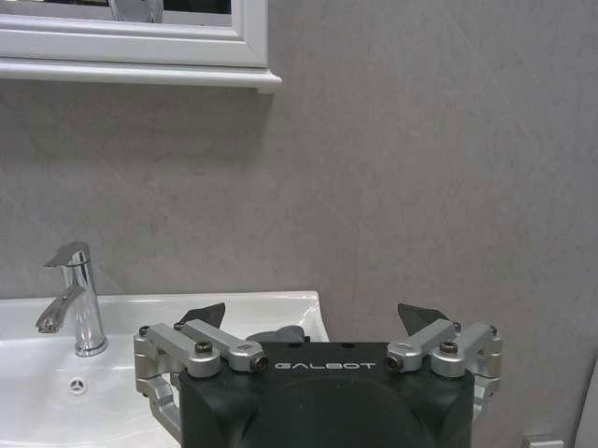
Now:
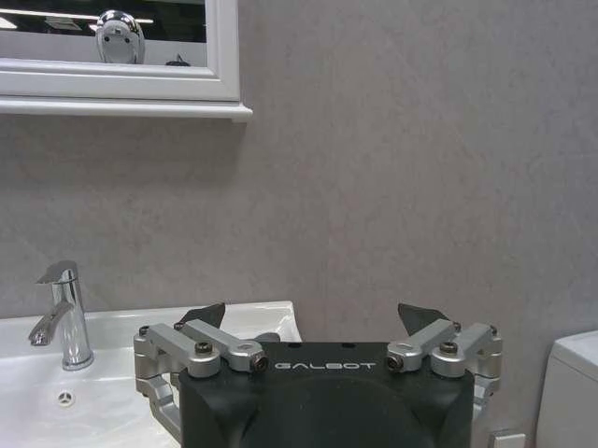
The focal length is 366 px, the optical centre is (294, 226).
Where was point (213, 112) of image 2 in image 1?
[237, 79]
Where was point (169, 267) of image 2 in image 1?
[187, 251]
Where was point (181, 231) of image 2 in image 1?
[200, 213]
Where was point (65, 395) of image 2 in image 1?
[77, 382]
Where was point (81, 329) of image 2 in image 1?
[94, 314]
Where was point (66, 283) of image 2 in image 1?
[78, 265]
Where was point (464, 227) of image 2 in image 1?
[511, 216]
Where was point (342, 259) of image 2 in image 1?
[373, 247]
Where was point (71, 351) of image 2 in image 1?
[84, 336]
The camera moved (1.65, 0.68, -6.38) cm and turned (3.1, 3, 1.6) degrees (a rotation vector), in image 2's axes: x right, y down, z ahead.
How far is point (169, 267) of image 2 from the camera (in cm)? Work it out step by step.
Match in image 1: (187, 251)
Lens distortion: small
Without the rotation = (187, 251) rotated by (-3.1, -3, -1.6) degrees = (166, 275)
Parallax in y = 275 - 267 = 8 px, too small to triangulate
Depth by eye ≈ 72.1 cm
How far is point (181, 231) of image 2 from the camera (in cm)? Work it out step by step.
Match in image 1: (200, 213)
Lens distortion: small
Without the rotation = (200, 213) rotated by (-3.1, -3, -1.6) degrees = (179, 236)
Parallax in y = 236 - 231 = 5 px, too small to triangulate
Depth by eye ≈ 71.1 cm
